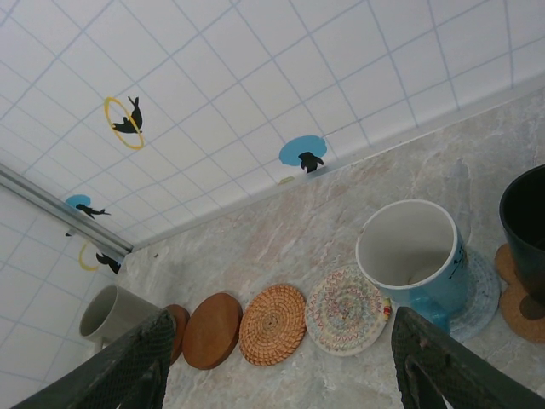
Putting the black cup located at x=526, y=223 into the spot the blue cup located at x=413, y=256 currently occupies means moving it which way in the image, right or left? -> Left.
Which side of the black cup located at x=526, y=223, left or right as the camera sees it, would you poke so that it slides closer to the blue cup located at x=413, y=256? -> Right.
